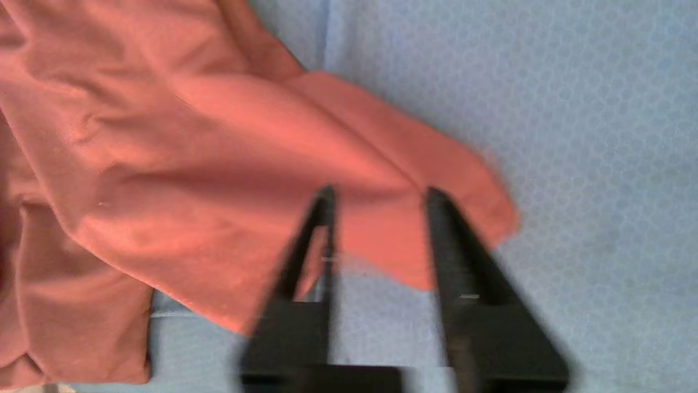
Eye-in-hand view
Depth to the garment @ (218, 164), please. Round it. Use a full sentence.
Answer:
Seen from the camera, the garment @ (218, 164) lies at a depth of 22 cm.
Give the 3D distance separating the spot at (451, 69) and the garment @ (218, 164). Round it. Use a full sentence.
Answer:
The real-world distance between the spot at (451, 69) and the garment @ (218, 164) is approximately 15 cm.
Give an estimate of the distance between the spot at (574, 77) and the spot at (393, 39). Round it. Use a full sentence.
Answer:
Between the spot at (574, 77) and the spot at (393, 39), the distance is 10 cm.
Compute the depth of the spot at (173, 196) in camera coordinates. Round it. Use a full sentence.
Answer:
From the viewpoint of this photo, the spot at (173, 196) is 22 cm away.
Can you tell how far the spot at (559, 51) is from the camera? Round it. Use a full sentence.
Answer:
Looking through the camera, the spot at (559, 51) is about 19 cm away.
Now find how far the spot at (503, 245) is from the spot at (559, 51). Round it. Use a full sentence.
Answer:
Taking depth into account, the spot at (559, 51) and the spot at (503, 245) are 12 cm apart.
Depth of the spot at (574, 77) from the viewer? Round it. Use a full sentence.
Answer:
The spot at (574, 77) has a depth from the camera of 18 cm.
